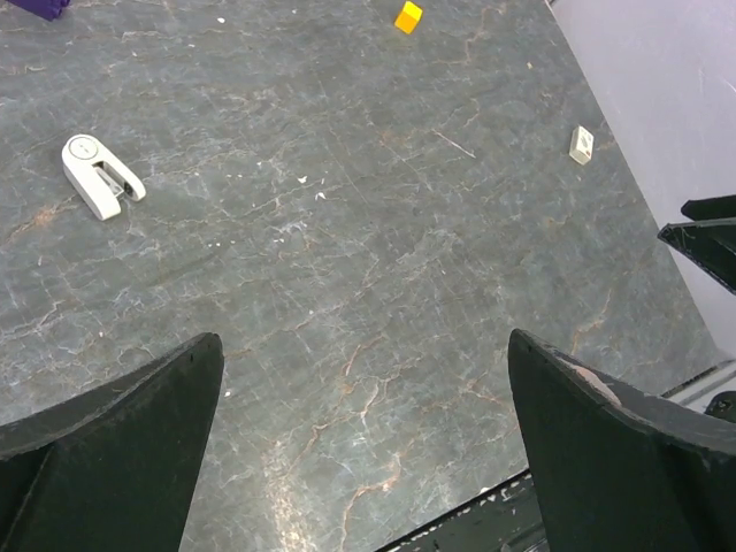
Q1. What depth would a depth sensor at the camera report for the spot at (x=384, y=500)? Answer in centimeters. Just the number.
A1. 43.1

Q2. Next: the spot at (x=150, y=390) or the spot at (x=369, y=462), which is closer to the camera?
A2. spot at (x=150, y=390)

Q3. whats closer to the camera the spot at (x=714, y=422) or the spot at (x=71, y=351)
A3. spot at (x=714, y=422)

